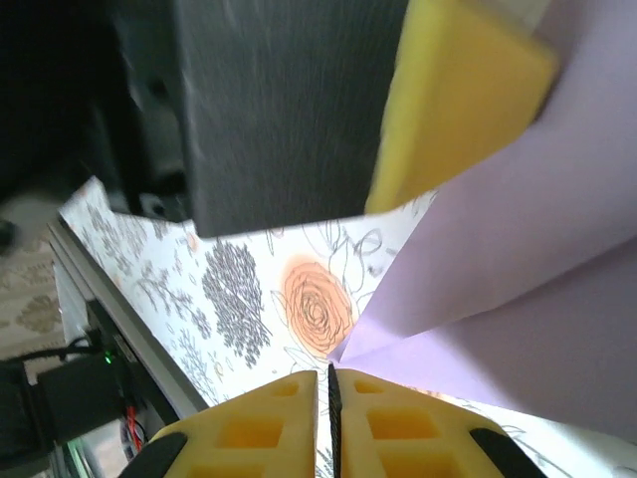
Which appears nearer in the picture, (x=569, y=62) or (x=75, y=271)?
(x=569, y=62)

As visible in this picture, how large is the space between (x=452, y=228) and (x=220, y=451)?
7.1cm

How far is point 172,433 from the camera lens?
0.06m

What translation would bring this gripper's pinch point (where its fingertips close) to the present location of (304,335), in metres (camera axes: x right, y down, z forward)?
(-0.008, 0.002, 0.059)

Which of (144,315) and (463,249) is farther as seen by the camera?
(144,315)

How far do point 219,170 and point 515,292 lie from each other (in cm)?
7.0

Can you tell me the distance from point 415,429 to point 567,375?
0.04 meters

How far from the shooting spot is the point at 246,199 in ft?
0.22

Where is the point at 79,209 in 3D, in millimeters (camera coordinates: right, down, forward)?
(-243, -29, 385)

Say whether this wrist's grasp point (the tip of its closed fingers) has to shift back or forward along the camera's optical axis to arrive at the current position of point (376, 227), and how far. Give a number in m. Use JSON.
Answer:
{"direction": "forward", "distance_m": 0.023}

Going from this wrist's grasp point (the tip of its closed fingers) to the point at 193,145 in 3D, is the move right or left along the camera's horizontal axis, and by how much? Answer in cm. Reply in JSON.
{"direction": "left", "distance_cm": 2.1}

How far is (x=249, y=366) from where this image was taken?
0.625 feet

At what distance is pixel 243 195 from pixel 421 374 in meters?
0.08

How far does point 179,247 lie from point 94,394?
0.19 metres

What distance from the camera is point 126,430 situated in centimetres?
35.8

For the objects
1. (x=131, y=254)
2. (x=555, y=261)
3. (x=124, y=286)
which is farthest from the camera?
(x=124, y=286)

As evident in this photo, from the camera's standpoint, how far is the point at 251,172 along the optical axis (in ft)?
0.21

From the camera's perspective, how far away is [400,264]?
4.38 inches

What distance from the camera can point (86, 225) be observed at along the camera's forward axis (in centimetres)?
37.8

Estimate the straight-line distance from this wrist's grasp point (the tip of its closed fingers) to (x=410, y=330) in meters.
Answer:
0.03

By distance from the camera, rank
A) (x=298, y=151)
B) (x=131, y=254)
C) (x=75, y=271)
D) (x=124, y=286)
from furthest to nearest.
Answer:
(x=75, y=271), (x=124, y=286), (x=131, y=254), (x=298, y=151)

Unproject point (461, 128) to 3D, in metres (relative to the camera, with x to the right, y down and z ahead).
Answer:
(0.023, -0.018, 0.063)

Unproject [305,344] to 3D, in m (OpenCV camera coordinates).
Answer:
(-0.006, 0.042, 0.153)

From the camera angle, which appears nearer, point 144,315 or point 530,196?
point 530,196

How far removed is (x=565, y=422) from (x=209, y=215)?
90 millimetres

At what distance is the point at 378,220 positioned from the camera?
115 millimetres

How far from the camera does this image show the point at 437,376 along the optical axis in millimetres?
108
